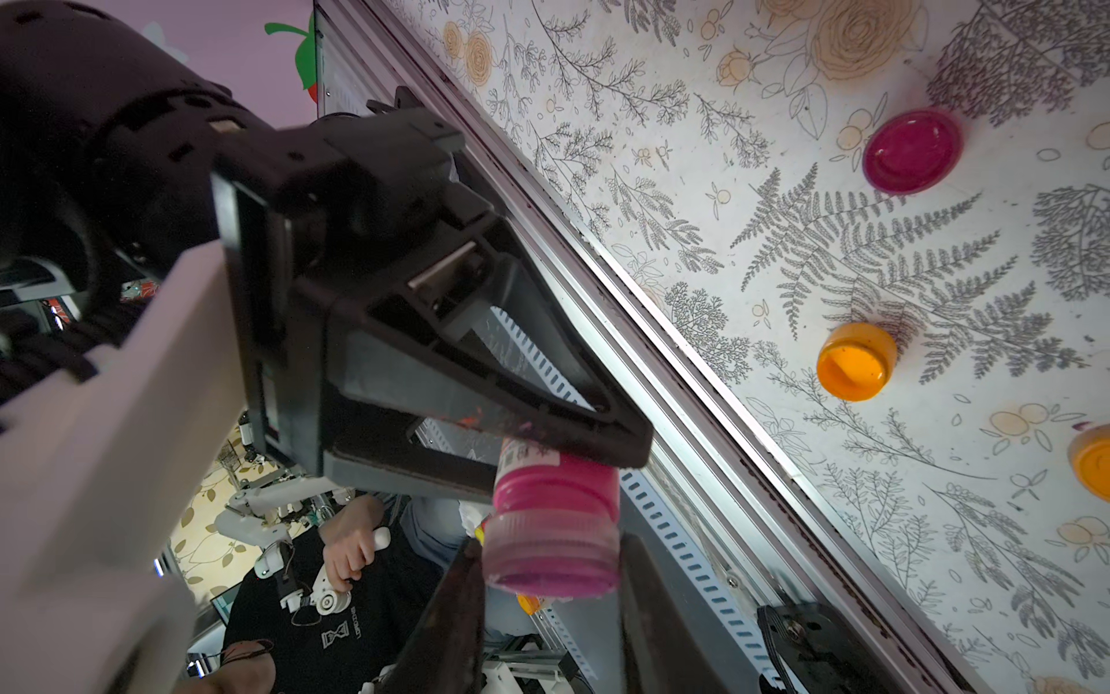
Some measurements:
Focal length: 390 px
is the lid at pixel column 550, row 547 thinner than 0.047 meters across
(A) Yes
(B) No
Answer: (A)
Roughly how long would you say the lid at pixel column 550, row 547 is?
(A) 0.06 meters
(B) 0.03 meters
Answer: (B)
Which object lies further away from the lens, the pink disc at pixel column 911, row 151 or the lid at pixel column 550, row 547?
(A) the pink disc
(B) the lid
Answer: (A)
